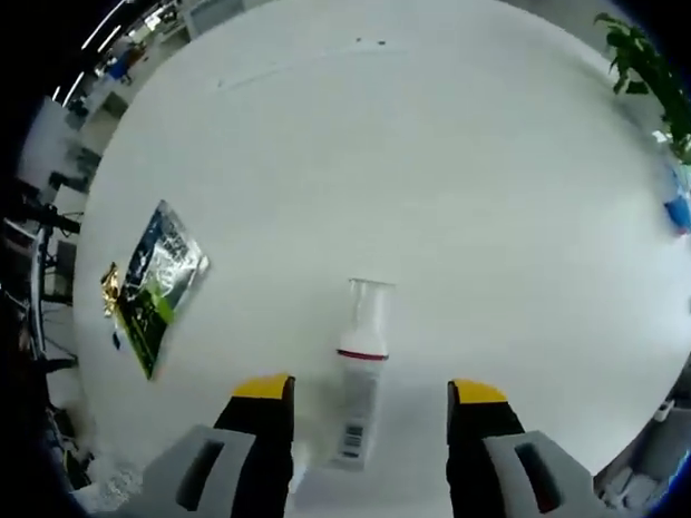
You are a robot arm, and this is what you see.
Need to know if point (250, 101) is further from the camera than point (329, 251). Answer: Yes
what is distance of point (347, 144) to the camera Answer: Around 175 mm
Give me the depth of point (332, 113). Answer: Around 185 mm
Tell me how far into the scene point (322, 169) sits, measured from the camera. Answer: Around 173 mm
